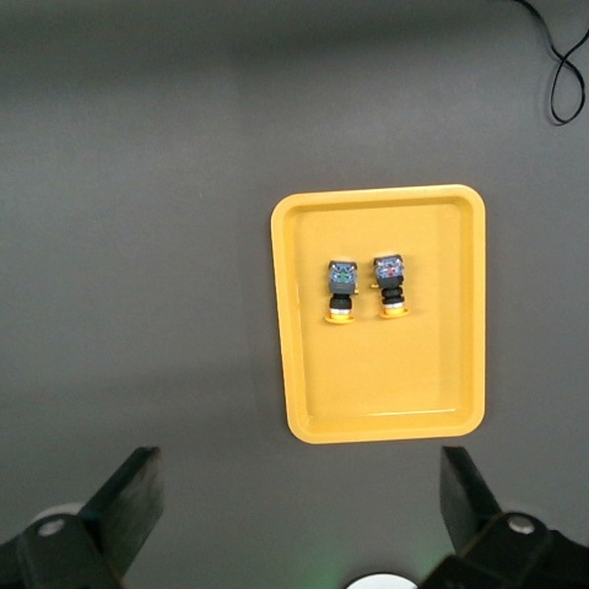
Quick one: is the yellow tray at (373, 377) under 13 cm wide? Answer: No
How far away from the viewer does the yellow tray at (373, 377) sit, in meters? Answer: 0.659 m or so.
